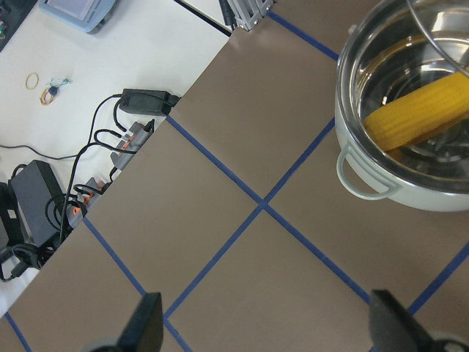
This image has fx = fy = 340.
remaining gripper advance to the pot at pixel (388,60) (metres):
0.29
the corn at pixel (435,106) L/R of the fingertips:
right
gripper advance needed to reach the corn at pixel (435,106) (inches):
9
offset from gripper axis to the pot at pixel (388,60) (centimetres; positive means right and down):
18, -18
